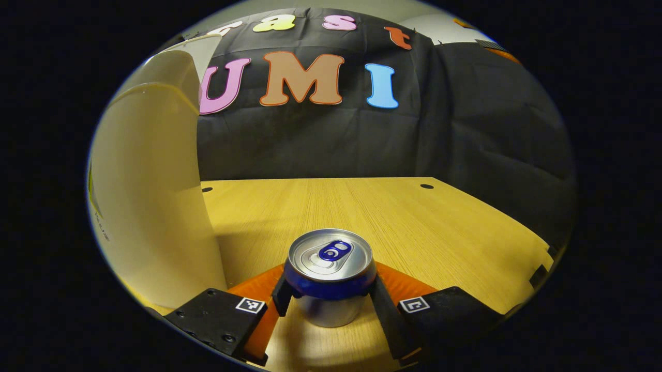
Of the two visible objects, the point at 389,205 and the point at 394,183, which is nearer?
the point at 389,205

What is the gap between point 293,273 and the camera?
94 mm

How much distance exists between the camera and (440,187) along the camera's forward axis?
526 mm

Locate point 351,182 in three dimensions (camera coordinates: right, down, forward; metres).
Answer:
(0.076, -0.021, 0.586)

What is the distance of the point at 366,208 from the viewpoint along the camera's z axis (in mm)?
372

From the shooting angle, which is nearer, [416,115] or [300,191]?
[300,191]

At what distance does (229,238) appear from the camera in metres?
0.24

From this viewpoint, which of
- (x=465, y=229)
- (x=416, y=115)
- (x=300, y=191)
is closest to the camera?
(x=465, y=229)

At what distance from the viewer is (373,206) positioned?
0.38m

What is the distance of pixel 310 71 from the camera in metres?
0.49

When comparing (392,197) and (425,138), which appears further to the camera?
(425,138)

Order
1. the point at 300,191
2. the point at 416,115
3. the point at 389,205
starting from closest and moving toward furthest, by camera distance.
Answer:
1. the point at 389,205
2. the point at 300,191
3. the point at 416,115

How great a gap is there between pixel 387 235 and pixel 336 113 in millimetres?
544

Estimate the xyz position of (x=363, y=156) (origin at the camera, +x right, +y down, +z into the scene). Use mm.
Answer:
(141, -148, 678)

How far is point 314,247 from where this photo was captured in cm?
11.1

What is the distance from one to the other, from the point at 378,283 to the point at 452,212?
36.7cm

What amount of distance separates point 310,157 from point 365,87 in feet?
1.37

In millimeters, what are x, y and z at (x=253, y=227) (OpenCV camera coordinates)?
(-149, 88, 281)

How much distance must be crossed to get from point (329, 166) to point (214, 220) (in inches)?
19.54

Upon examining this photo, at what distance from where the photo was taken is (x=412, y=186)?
537 millimetres

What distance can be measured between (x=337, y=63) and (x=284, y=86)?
24.8 centimetres

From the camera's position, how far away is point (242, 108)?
19.78 inches

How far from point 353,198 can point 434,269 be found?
0.969ft
